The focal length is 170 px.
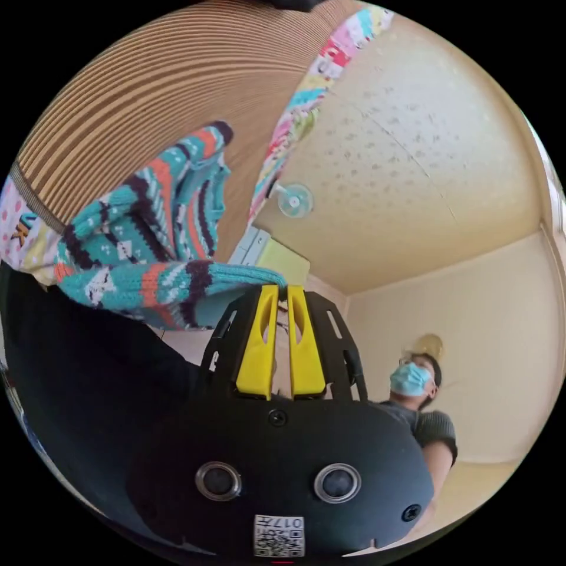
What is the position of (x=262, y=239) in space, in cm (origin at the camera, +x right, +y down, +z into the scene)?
(-43.1, -82.8, 277.1)

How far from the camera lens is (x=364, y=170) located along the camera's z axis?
1.345 m

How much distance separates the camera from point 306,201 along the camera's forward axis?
5.349 ft

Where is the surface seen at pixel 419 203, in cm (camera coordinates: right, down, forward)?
(151.9, -96.2, 138.8)

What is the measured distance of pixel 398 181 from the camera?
1294mm

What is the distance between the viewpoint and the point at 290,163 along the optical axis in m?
1.529

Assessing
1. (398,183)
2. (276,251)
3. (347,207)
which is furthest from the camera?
(276,251)

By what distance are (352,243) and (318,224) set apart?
0.631 m

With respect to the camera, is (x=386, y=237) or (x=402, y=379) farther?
(x=386, y=237)

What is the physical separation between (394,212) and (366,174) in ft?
2.008

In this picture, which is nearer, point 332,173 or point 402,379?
point 402,379

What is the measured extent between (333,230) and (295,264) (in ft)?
3.373

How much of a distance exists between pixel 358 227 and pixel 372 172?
86.5cm

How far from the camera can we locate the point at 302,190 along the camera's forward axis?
61.79 inches

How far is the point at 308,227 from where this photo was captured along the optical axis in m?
2.430

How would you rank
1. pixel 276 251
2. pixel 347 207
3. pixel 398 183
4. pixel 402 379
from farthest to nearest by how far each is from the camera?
pixel 276 251
pixel 347 207
pixel 398 183
pixel 402 379

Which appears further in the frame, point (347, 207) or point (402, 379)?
point (347, 207)

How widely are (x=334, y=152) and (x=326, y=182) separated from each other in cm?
39.6

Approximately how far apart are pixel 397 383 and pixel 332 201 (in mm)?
2006

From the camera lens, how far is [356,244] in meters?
2.419

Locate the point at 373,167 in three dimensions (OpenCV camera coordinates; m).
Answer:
(0.869, -1.209, 1.268)

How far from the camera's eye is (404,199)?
144.5 centimetres

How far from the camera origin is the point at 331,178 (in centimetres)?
157.2
